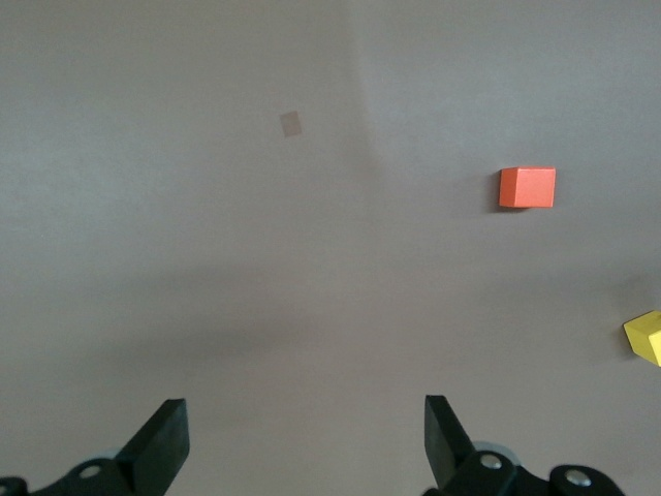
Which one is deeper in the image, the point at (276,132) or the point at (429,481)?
The point at (429,481).
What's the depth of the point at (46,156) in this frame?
521mm.
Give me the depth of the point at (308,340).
567mm.
